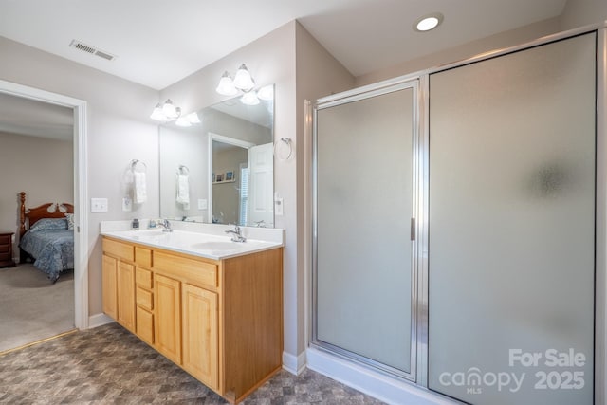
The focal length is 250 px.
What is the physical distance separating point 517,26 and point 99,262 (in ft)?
13.2

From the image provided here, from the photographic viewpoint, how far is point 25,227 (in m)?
4.71

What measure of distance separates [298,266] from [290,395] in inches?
30.4

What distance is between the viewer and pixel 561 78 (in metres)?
1.11

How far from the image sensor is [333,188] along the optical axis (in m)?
1.77

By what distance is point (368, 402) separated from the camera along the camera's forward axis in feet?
4.92

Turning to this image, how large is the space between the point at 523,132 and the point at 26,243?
22.6 feet

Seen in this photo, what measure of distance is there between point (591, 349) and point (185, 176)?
303 centimetres

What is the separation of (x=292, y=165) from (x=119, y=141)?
1951 millimetres

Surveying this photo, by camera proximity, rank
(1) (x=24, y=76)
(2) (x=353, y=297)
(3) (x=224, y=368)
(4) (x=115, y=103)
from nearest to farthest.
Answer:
(3) (x=224, y=368) < (2) (x=353, y=297) < (1) (x=24, y=76) < (4) (x=115, y=103)

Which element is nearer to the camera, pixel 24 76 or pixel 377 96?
pixel 377 96

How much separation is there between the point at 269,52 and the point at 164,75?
1.30m

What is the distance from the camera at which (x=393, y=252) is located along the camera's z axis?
5.00ft

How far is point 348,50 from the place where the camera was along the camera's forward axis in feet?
7.02

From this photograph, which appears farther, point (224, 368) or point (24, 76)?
point (24, 76)

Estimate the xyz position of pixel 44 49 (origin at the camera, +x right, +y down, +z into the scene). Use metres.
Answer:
(-2.15, -1.26, 2.07)

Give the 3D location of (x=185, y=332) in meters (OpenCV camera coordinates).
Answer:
(-0.75, 0.83, 1.58)

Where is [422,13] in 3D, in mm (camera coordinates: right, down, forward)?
(820, -1300, 1719)

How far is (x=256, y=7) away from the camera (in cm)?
163

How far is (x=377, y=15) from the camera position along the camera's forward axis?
1.74 m

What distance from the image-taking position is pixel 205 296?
1.45 meters

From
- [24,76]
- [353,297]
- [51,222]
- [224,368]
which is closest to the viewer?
[224,368]
